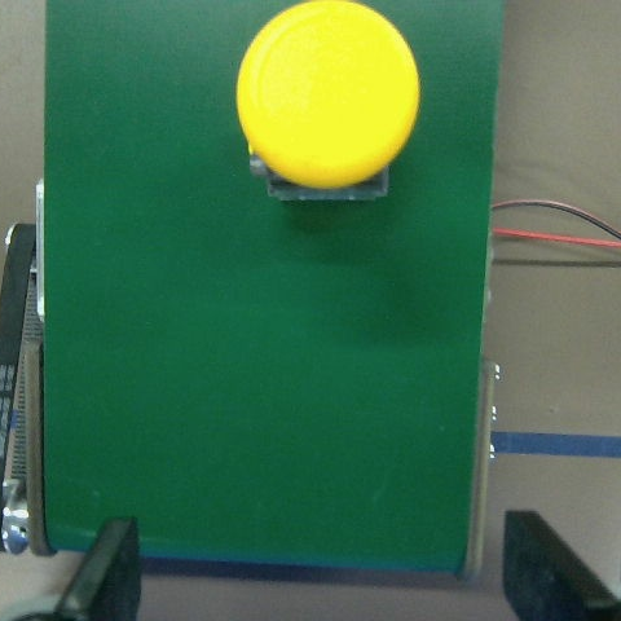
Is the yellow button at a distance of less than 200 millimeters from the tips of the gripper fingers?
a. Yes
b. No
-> a
